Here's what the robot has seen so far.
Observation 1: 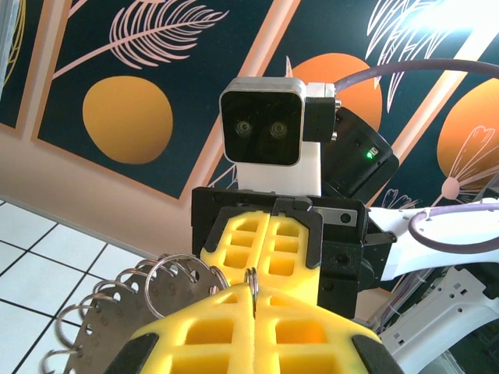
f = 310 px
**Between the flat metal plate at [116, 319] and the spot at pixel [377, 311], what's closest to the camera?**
The flat metal plate at [116, 319], by the look of it.

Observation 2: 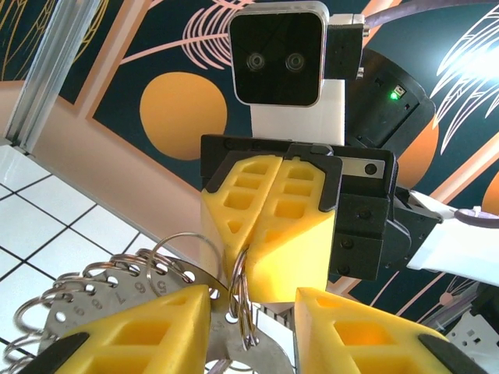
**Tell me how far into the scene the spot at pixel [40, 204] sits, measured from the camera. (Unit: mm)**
About 521 mm from the camera.

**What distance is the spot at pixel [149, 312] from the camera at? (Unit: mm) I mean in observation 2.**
Somewhere near 73 mm.

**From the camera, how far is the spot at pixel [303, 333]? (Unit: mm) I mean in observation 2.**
82 mm, roughly.

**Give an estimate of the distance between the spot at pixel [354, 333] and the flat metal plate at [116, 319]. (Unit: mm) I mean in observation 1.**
Roughly 84 mm.

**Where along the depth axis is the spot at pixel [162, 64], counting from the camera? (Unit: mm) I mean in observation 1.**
The depth is 572 mm.

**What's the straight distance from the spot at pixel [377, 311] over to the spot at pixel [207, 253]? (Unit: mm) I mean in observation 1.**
Looks like 825 mm.

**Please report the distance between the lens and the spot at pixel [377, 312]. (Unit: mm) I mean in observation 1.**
The camera is 811 mm from the spot at pixel [377, 312].

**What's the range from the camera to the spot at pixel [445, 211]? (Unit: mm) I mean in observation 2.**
274 mm, roughly.

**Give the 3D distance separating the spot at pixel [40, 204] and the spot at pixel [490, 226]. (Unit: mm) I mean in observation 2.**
That's roughly 623 mm.

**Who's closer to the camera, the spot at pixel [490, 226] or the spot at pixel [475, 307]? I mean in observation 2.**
The spot at pixel [490, 226] is nearer the lens.

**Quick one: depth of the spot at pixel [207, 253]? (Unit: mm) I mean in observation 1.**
Depth: 131 mm.

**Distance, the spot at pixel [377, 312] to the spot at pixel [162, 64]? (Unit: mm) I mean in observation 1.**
Straight line: 789 mm.

